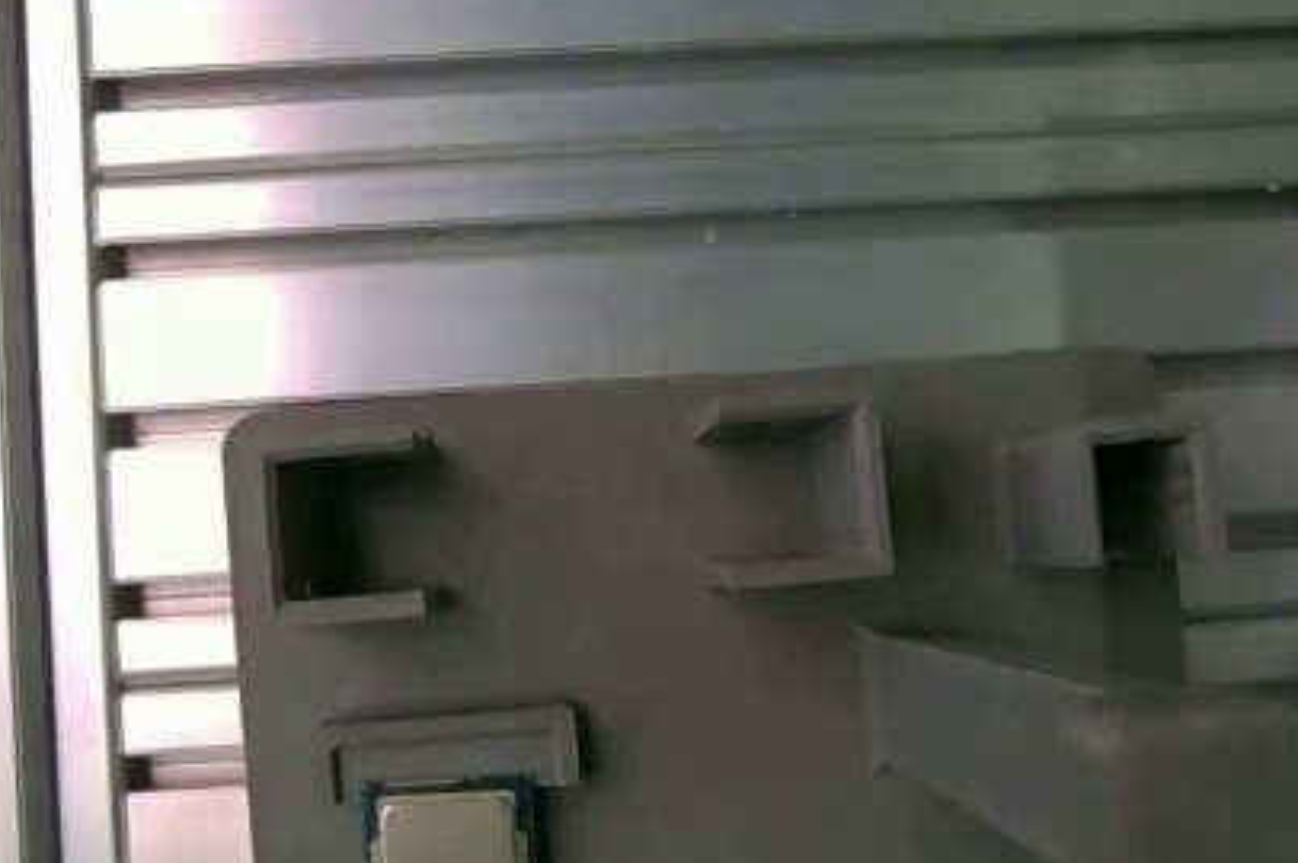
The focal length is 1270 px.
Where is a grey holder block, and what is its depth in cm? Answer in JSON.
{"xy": [1146, 503], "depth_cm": 27.4}
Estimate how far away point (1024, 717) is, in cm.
19.0
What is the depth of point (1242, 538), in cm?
30.2
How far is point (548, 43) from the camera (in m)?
0.301
